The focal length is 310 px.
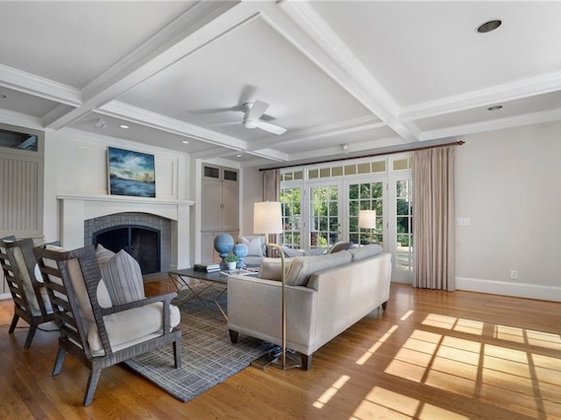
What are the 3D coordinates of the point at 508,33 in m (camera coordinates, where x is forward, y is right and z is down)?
(2.62, 1.85, -1.44)

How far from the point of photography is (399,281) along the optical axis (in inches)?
225

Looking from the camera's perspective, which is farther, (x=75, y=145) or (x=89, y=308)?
(x=75, y=145)

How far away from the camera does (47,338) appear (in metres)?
2.89

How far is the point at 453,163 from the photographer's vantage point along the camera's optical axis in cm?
509

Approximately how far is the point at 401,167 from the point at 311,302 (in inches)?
164

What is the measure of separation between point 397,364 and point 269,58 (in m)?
2.85

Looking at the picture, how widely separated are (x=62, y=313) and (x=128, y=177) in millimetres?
3824

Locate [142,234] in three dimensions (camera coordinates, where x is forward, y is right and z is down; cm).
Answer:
(607, -273, 48)

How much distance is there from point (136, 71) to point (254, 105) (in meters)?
1.26

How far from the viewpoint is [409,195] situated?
18.5ft

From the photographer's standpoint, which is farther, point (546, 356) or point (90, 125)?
point (90, 125)

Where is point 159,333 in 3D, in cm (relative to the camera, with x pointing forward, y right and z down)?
(225, -89, 91)

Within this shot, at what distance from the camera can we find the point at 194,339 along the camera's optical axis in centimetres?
289

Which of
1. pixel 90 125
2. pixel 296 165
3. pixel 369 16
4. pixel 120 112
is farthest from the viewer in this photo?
pixel 296 165

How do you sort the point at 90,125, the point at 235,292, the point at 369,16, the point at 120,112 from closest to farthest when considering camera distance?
1. the point at 369,16
2. the point at 235,292
3. the point at 120,112
4. the point at 90,125

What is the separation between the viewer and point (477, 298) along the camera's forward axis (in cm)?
460

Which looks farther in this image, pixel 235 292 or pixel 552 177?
pixel 552 177

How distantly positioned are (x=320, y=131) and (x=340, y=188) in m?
1.68

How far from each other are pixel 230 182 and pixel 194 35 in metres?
5.31

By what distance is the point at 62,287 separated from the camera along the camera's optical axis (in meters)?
1.95

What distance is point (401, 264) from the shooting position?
5722 millimetres

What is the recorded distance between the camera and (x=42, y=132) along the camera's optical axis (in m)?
4.46
